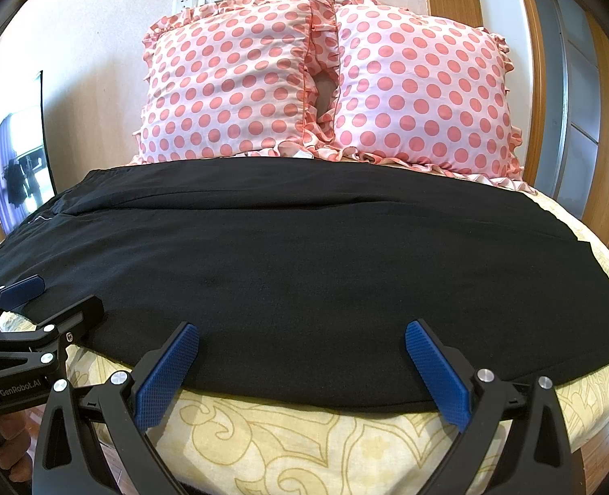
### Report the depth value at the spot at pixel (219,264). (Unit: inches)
Looks like 6.3in.

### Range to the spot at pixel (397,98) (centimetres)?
Maybe 36.6cm.

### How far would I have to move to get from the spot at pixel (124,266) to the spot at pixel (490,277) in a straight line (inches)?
10.7in

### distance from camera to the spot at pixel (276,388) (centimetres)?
Its depth is about 9.1cm.

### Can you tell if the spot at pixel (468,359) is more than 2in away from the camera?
yes

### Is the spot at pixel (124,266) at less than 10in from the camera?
yes

